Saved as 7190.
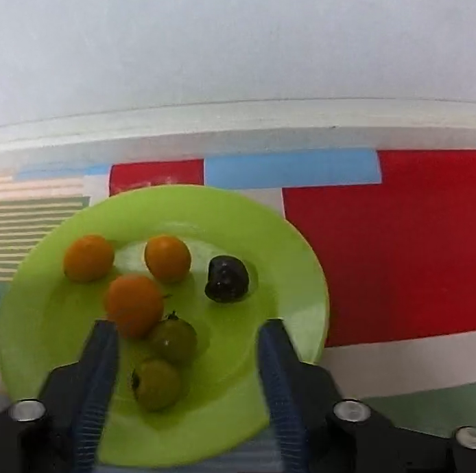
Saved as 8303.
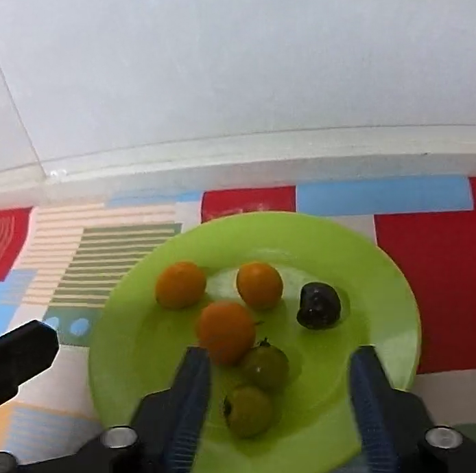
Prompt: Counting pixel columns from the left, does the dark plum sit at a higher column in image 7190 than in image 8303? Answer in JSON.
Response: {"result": "no"}

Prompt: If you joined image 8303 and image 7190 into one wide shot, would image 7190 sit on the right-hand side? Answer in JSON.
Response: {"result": "yes"}

